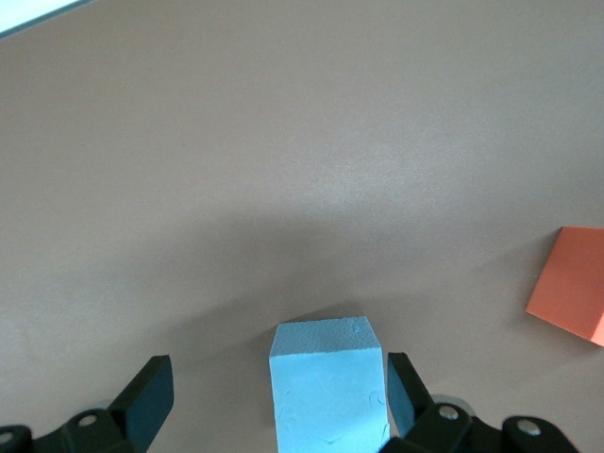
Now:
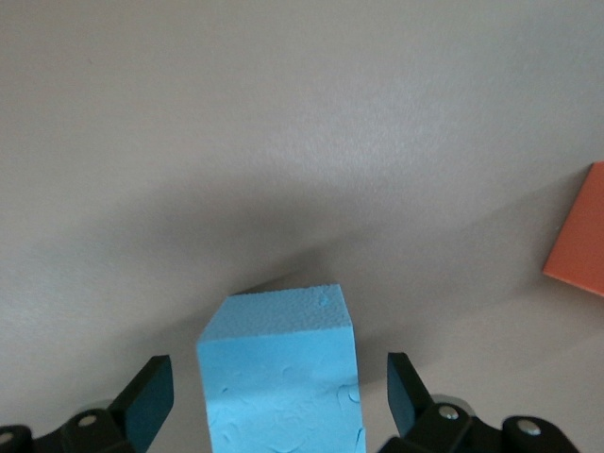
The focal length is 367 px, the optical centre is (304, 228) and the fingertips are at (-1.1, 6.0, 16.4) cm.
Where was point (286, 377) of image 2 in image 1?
[333, 384]
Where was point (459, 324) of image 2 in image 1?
[460, 350]
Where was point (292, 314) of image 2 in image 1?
[334, 338]
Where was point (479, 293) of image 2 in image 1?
[476, 326]
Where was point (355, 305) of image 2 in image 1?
[379, 332]
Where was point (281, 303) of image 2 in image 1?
[324, 329]
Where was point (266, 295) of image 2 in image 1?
[310, 323]
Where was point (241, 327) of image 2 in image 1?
[298, 346]
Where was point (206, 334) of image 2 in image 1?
[273, 351]
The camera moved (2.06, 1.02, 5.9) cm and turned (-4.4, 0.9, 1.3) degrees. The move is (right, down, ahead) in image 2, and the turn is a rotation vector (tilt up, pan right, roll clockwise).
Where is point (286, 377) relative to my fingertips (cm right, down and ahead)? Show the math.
Match in image 1: (333, 384)
Lens distortion: small
With the camera's turn undone = (333, 384) rotated by (4.4, -0.9, -1.3) degrees = (330, 351)
Disparity in x = 330 - 286 = 44 px
Pixels from centre = 330 - 304 = 26 px
Depth = (focal length * move right - pixels from centre * move ahead) / disparity = (367 * 2.06 - 26 * 5.9) / 44 = (756.02 - 153.4) / 44 = 602.62 / 44 = 13.7 cm
Right of the camera = (x - centre x) * depth / focal length = (286 - 304) * 13.7 / 367 = -0.7 cm
Down from the camera = (y - centre y) * depth / focal length = (377 - 228) * 13.7 / 367 = 5.6 cm
From the fingertips = (right, down, depth) - fingertips = (-0.7, 5.6, 13.7) - (-1.1, 6.0, 16.4) = (0.4, -0.4, -2.7) cm
Between the fingers? maybe
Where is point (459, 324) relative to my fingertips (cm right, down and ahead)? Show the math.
Match in image 1: (460, 350)
Lens distortion: small
With the camera's turn undone = (460, 350) rotated by (4.4, -0.9, -1.3) degrees = (452, 315)
Disparity in y = 315 - 324 = -9 px, too small to triangulate
Estimated depth: about 19.6 cm
Right of the camera = (x - centre x) * depth / focal length = (459 - 304) * 19.6 / 367 = 8.3 cm
Down from the camera = (y - centre y) * depth / focal length = (324 - 228) * 19.6 / 367 = 5.1 cm
From the fingertips = (right, down, depth) - fingertips = (8.3, 5.1, 19.6) - (-1.1, 6.0, 16.4) = (9.4, -0.9, 3.2) cm
Between the fingers? no
